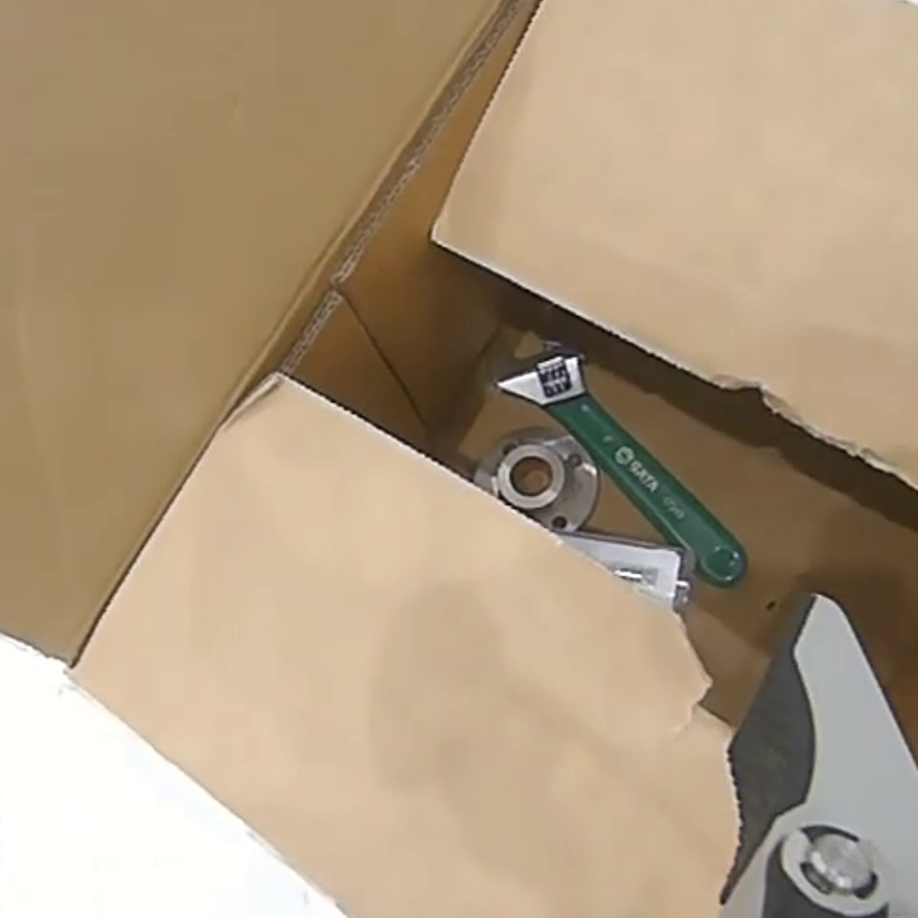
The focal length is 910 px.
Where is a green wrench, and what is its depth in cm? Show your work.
Pixel: (548, 382)
Edge pixels: (524, 359), (746, 567)
Apparent span = √((746 - 524)² + (567 - 359)²) = 304 px
Physical span ≈ 13.5 cm
Depth = focal length × physical span / apparent span = 910 × 13.5 / 304 = 40.4 cm
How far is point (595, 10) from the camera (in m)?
0.29
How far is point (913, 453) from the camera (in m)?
0.26
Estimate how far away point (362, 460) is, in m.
0.27
